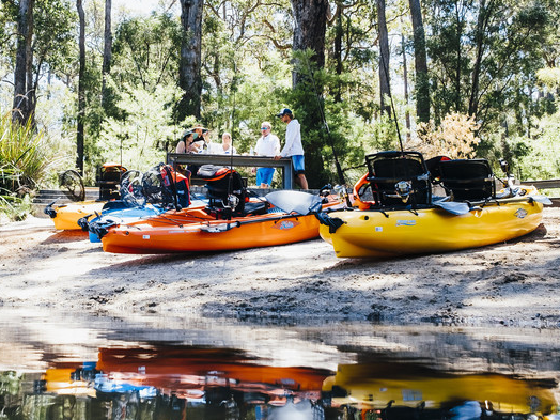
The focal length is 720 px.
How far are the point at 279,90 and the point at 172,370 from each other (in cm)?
1522

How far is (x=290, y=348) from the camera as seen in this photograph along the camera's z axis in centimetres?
482

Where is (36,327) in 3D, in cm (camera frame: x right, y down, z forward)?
(-213, 103, 631)

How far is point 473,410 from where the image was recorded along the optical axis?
2.82m

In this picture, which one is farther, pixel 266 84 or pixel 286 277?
pixel 266 84

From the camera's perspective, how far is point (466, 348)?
15.9 feet

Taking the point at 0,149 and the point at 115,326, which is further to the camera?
the point at 0,149

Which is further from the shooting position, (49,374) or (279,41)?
(279,41)

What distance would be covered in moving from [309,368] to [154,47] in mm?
33083

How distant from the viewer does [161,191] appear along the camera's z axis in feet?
36.6

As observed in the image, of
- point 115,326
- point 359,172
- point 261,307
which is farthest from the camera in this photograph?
point 359,172

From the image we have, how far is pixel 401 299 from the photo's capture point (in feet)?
25.3

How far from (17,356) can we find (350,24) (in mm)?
31176

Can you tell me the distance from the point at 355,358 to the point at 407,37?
34.4 metres

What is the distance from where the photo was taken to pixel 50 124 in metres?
48.8

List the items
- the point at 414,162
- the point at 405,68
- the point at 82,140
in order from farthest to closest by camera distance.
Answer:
the point at 405,68
the point at 82,140
the point at 414,162

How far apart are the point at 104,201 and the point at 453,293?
8201mm

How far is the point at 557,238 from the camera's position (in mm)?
10210

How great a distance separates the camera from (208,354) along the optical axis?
14.7 feet

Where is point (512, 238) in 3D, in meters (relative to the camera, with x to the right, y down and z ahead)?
(3.38, 0.42, 10.41)

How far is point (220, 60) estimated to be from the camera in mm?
36918

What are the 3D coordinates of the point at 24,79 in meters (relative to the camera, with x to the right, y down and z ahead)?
(-11.78, -6.01, 32.92)

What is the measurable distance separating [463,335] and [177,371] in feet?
9.29
